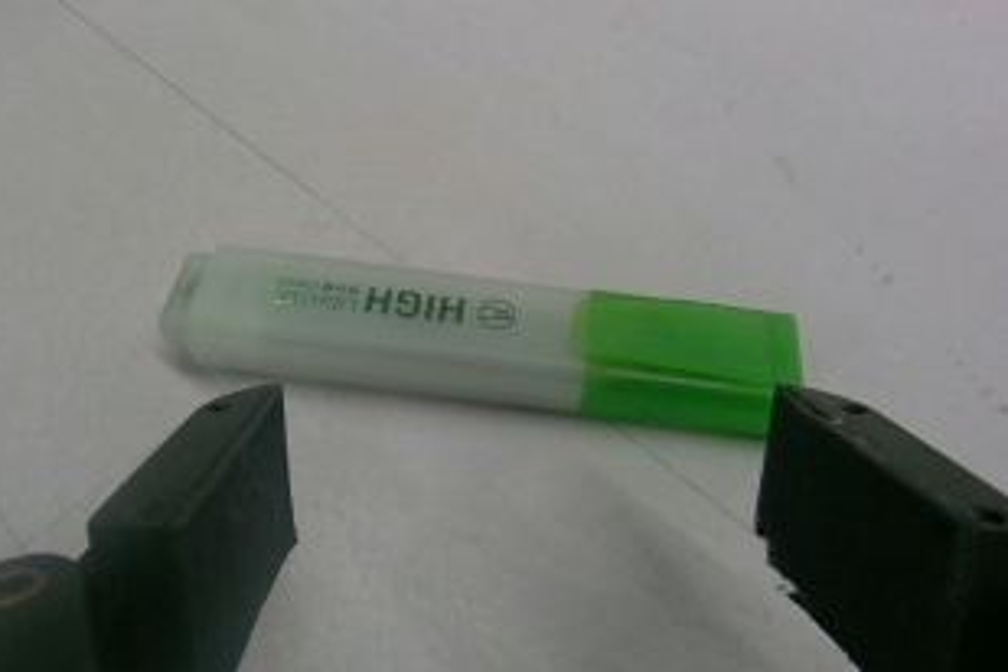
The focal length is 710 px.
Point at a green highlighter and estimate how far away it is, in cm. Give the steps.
Pixel: (663, 363)
Edges: (166, 303), (801, 378)
Size in pixels = sqrt((801 - 166)^2 + (378 - 303)^2) = 639 px
Physical size: about 12.1 cm
Depth = focal length * physical size / size in pixels = 710 * 12.1 / 639 = 13.4 cm
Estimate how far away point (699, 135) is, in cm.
18.2
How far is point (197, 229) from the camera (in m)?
0.164
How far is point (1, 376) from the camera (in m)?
0.144
